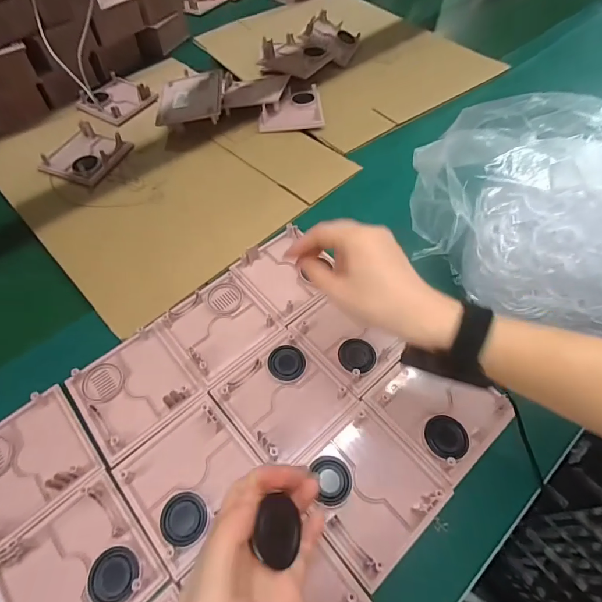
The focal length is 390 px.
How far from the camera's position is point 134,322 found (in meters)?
0.437

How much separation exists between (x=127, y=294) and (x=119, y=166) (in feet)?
0.840

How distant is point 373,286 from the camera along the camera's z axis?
0.944ft

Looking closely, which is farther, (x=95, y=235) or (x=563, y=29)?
(x=563, y=29)

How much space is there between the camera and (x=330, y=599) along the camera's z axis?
1.015 feet

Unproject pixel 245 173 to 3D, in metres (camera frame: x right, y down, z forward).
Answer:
(-0.085, -0.193, 0.573)

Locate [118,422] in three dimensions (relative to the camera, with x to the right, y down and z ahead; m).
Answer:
(-0.179, 0.119, 0.373)

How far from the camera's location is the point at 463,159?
0.418m

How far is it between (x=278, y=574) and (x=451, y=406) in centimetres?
23.8

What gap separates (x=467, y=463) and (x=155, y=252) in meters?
0.407

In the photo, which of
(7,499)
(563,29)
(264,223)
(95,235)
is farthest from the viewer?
(563,29)

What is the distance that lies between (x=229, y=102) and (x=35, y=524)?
25.29 inches

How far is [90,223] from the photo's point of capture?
0.482 m

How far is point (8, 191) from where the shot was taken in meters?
0.673

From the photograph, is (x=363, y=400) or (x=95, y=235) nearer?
(x=363, y=400)

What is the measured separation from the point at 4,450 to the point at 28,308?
298 millimetres

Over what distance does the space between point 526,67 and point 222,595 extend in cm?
97.5

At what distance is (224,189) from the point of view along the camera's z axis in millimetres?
553

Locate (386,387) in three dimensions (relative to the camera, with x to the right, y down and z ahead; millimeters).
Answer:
(87, 87, 402)

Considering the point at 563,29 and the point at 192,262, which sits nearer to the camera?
the point at 192,262

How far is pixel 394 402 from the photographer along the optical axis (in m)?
0.396

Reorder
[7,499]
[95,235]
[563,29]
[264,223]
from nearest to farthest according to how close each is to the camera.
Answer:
[7,499], [95,235], [264,223], [563,29]

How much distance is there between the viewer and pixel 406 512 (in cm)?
34.5
